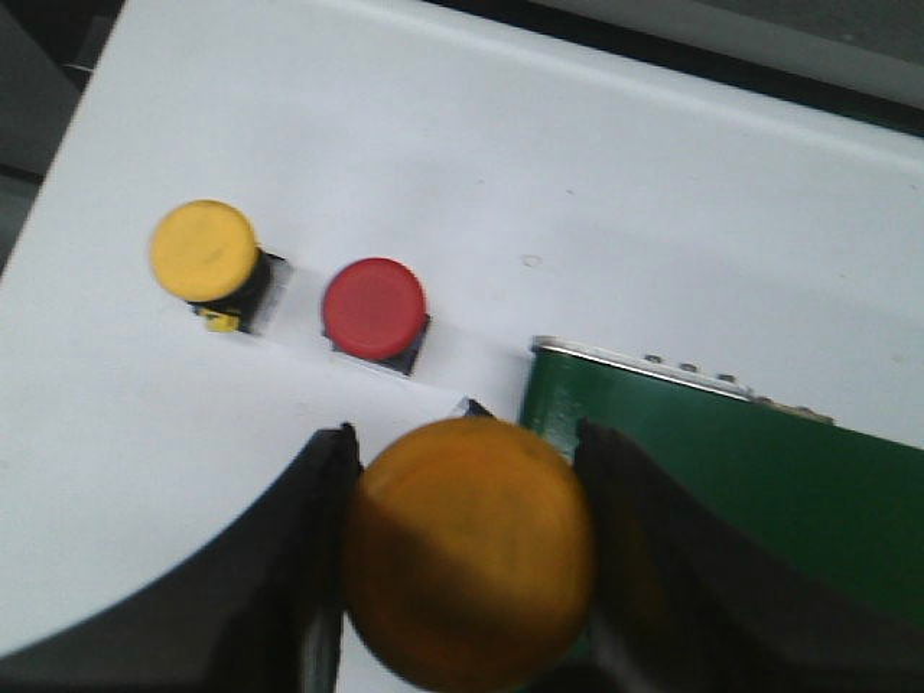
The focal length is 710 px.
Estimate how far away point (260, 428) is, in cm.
32.0
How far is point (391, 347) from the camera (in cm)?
25.6
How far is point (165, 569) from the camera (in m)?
0.306
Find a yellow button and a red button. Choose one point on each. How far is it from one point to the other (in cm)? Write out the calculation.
Yellow button: pixel (204, 244), depth: about 26.0 cm
Red button: pixel (373, 306), depth: about 25.8 cm
Difference in the image plane: about 6.5 cm
Depth difference = 26.0 - 25.8 = 0.2 cm
Distance = sqrt(difference in the image plane^2 + depth difference^2) = sqrt(6.5^2 + 0.2^2) = 6.5 cm
